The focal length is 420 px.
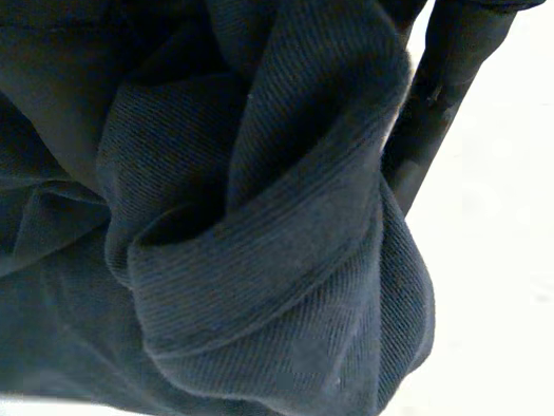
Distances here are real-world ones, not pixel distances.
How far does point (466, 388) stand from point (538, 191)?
263mm

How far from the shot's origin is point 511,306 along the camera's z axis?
51.7 centimetres

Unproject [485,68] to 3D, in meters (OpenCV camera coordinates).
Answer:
(0.292, -0.195, 0.597)

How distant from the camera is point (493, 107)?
22.90 inches

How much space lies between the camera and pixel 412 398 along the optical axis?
51.4cm

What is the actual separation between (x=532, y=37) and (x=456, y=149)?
191 millimetres

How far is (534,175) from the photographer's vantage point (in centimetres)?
54.9

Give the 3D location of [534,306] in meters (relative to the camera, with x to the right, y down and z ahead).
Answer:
(0.311, 0.120, 0.512)

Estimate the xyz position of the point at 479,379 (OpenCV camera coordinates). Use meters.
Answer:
(0.243, 0.207, 0.504)

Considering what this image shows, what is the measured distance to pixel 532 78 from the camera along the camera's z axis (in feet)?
1.90

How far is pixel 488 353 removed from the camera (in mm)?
510

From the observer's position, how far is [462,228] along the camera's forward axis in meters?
0.55

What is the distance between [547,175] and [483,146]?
84mm

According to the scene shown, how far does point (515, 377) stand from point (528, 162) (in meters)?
0.27

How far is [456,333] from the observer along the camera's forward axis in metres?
0.52

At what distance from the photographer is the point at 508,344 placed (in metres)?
0.51

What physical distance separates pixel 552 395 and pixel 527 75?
408mm

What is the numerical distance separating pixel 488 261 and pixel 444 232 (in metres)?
0.06
